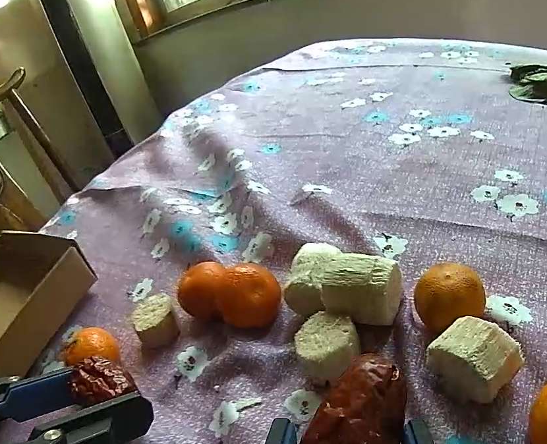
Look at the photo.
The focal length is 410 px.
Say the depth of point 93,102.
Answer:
1798 millimetres
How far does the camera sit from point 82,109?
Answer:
1834 millimetres
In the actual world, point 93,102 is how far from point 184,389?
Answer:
1943 millimetres
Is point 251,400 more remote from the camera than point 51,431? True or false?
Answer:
true
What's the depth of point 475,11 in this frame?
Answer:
1000 millimetres
